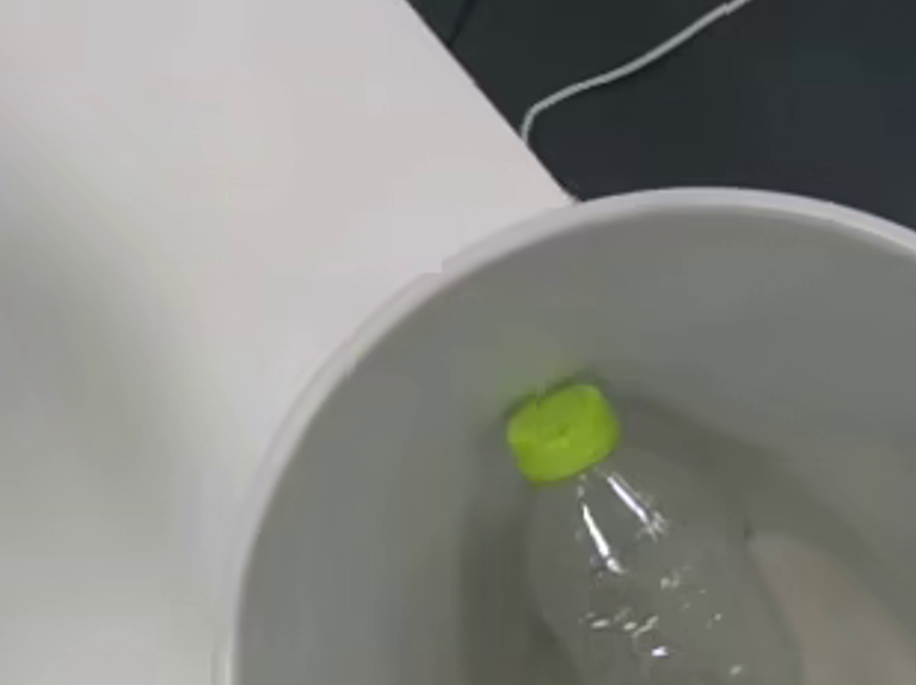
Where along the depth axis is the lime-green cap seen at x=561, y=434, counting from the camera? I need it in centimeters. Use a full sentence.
In camera coordinates, the lime-green cap seen at x=561, y=434 has a depth of 33.2 cm.
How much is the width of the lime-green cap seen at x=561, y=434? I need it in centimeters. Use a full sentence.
The true width of the lime-green cap seen at x=561, y=434 is 3.0 cm.
